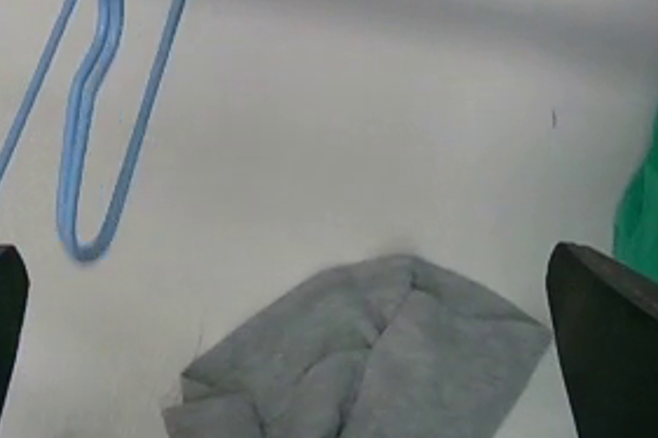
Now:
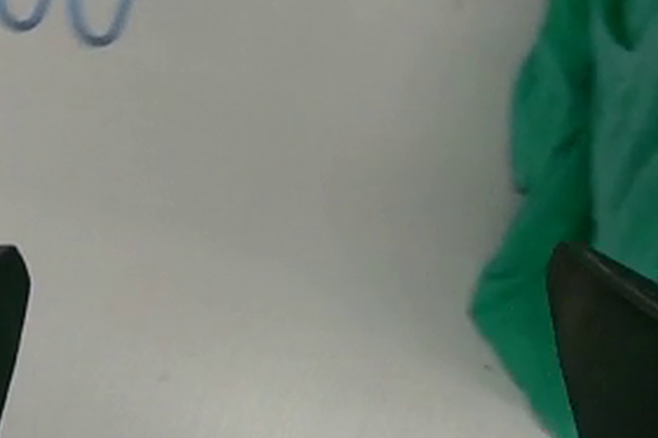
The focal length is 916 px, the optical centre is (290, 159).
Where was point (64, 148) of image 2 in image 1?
[138, 277]
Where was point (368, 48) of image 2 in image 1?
[458, 170]
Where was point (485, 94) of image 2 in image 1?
[586, 223]
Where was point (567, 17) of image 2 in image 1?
out of view
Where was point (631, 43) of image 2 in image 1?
out of view
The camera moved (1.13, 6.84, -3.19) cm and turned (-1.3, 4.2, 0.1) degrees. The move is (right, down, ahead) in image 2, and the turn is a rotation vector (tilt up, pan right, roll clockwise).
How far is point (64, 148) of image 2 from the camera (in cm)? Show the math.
Match in image 1: (138, 277)
Lens distortion: small
Corrected for the turn = (138, 277) rotated by (1.3, -4.2, -0.1) degrees = (69, 258)
Disparity in y = 258 - 148 = 110 px
Pixels from centre = 258 - 159 = 99 px
Depth = (focal length * move down - pixels from centre * move ahead) / disparity = (916 * 6.84 - 99 * (-3.19)) / 110 = (6265.44 - (-315.81)) / 110 = 6581.25 / 110 = 59.8 cm
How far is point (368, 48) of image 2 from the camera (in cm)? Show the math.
Match in image 1: (458, 170)
Lens distortion: small
Corrected for the turn = (458, 170) rotated by (1.3, -4.2, -0.1) degrees = (389, 149)
Disparity in y = 149 - 48 = 101 px
Pixels from centre = 149 - 159 = -10 px
Depth = (focal length * move down - pixels from centre * move ahead) / disparity = (916 * 6.84 - (-10) * (-3.19)) / 101 = (6265.44 - 31.9) / 101 = 6233.54 / 101 = 61.7 cm
